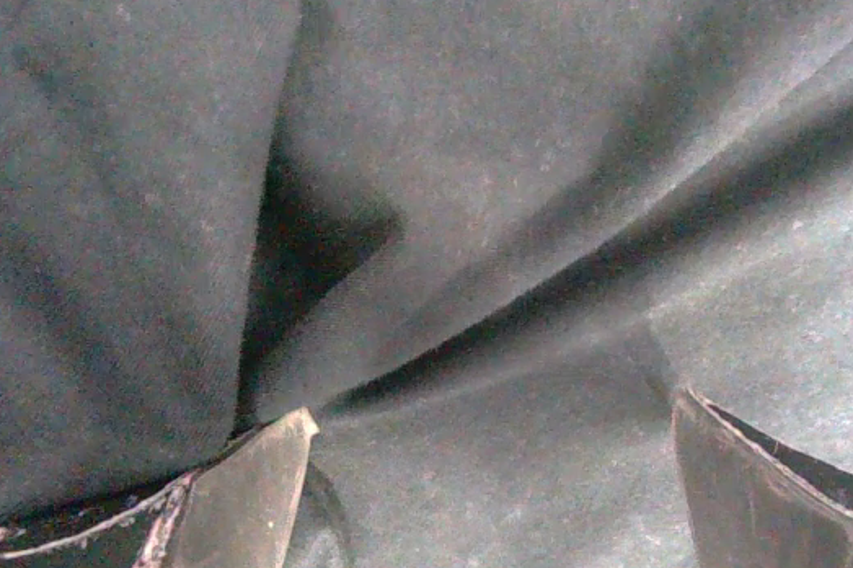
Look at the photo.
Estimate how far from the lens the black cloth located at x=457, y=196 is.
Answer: 11.1 cm
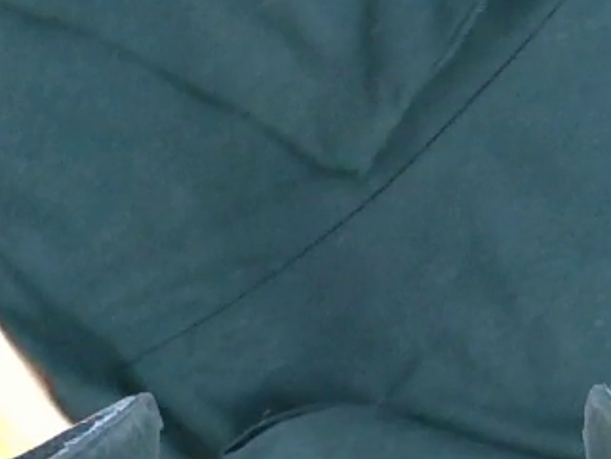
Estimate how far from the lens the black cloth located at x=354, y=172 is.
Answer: 23.9 cm
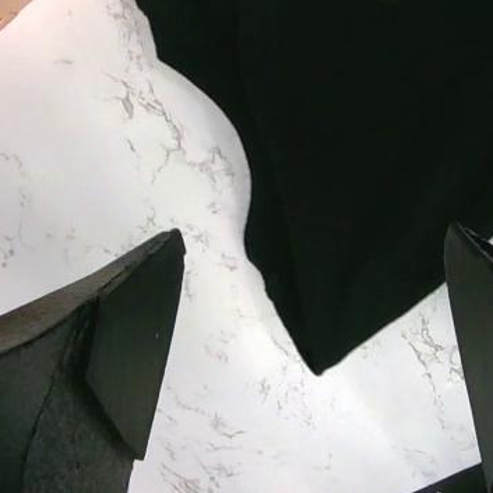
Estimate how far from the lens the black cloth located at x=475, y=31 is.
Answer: 23.9 cm
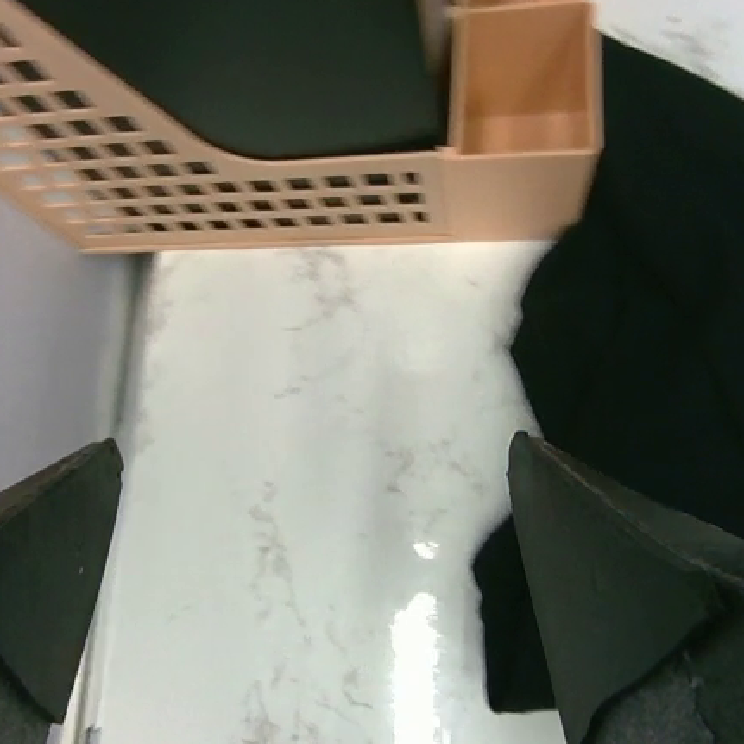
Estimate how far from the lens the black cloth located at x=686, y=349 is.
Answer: 33.0 cm
